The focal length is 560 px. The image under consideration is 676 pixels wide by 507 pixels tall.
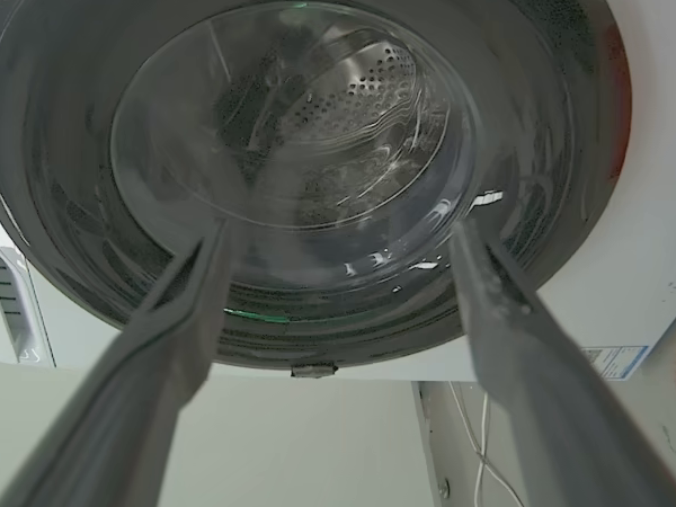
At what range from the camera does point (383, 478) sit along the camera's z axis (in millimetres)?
1426

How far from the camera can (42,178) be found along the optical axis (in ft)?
1.365

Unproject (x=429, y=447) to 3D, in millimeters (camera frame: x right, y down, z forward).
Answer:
(237, 502, 1496)

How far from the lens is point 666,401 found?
0.728 m

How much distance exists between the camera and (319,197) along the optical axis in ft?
1.758

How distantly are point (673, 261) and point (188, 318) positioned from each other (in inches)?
25.28

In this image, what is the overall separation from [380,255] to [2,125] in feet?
1.134

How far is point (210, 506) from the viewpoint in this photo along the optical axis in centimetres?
133.1

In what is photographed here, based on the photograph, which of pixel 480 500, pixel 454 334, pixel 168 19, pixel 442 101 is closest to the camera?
pixel 168 19

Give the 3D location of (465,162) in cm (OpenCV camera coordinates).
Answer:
(11.1, -8.0, 47.9)

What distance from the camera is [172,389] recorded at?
88mm

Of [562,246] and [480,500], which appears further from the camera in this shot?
[480,500]

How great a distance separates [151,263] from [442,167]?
28.1 cm

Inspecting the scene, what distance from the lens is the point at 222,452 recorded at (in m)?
1.408

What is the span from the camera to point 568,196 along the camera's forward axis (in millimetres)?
460

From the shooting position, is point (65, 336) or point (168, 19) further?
point (65, 336)

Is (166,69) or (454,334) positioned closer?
(166,69)

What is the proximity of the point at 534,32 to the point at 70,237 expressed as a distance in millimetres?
394

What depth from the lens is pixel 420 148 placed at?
0.498 meters

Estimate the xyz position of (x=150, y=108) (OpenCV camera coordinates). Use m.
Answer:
(-0.144, -0.112, 0.417)

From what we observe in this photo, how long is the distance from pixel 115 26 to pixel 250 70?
4.42 inches

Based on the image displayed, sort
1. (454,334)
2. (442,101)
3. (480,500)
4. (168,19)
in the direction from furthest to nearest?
(480,500)
(454,334)
(442,101)
(168,19)

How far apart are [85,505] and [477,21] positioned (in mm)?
362
